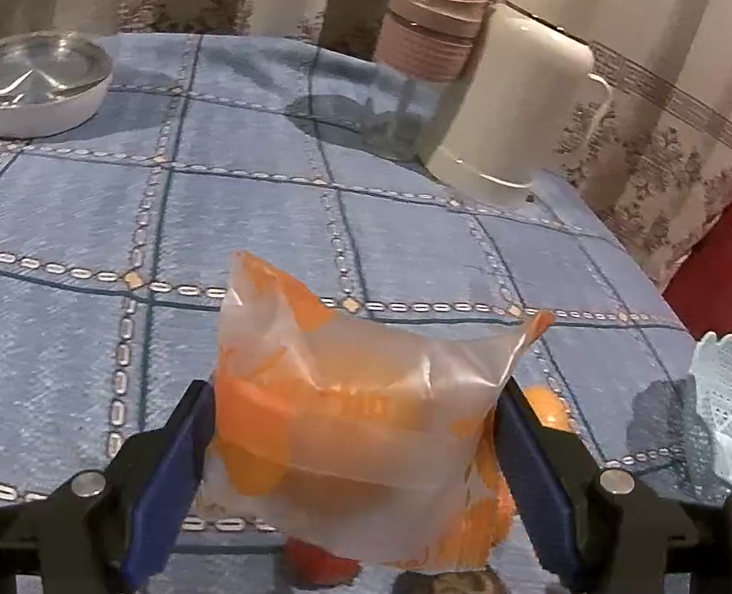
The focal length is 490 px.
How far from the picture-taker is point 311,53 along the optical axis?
1.544 ft

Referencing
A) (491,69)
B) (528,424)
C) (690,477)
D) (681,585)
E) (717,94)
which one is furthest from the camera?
(717,94)

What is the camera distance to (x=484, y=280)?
0.35 metres

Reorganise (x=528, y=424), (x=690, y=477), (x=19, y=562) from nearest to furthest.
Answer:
1. (x=19, y=562)
2. (x=528, y=424)
3. (x=690, y=477)

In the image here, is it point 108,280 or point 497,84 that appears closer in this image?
point 108,280

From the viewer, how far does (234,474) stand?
9.4 centimetres

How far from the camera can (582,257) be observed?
434mm

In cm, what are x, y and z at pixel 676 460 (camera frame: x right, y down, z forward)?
(21.8, 11.9, 27.9)

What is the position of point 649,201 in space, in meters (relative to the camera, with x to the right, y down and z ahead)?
(0.529, -0.168, 0.782)

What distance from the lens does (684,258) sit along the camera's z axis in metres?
1.03

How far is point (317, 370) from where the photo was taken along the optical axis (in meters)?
0.09

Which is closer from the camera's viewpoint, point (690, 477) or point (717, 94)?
point (690, 477)

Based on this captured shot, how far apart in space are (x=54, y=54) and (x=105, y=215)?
8.06 inches

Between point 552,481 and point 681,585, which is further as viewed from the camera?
point 681,585

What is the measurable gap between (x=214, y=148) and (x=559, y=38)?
1.017 ft

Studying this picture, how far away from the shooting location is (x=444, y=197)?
0.43 metres

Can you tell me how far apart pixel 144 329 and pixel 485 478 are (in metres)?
0.19

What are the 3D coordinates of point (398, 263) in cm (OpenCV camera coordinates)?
(2.2, -2.3, 33.1)

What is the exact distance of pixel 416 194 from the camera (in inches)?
16.23

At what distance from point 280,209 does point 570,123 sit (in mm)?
529

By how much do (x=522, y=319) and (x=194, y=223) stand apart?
0.23 m

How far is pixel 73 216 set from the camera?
258 mm

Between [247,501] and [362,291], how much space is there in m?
0.21
